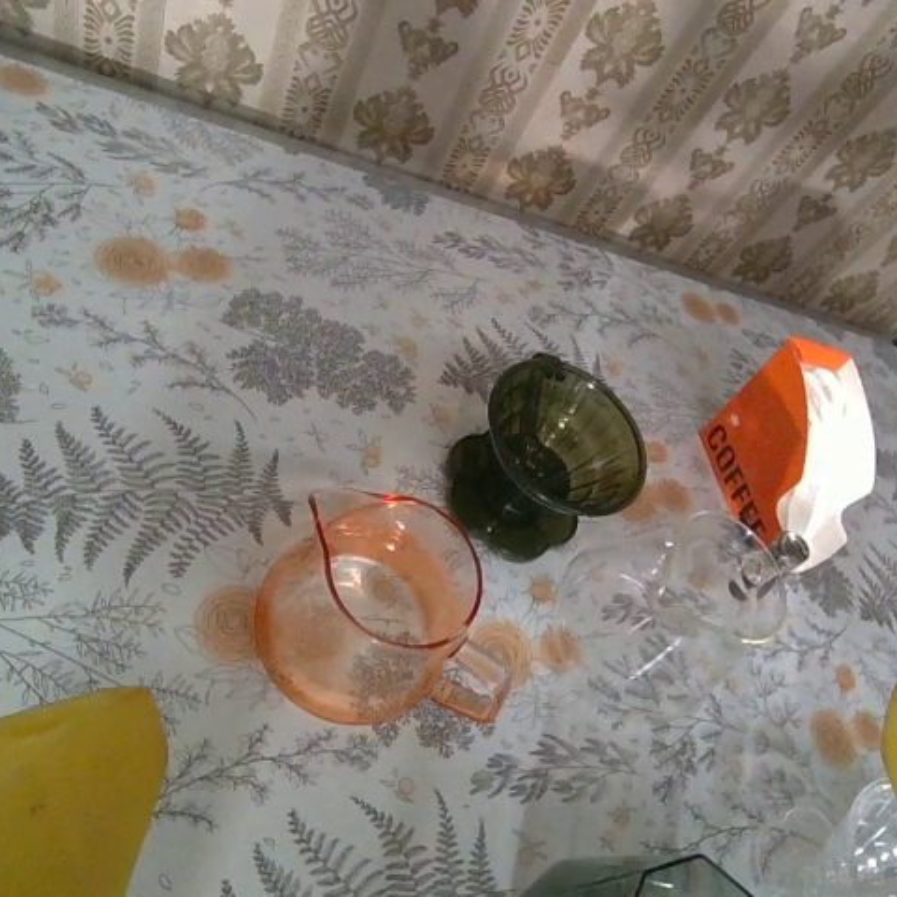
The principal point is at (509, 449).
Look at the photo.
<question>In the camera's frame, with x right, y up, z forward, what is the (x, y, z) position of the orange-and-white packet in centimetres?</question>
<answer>(19.9, 0.2, 51.3)</answer>
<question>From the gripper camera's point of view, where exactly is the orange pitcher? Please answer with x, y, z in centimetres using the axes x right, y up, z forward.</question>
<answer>(-9.3, -9.4, 36.7)</answer>
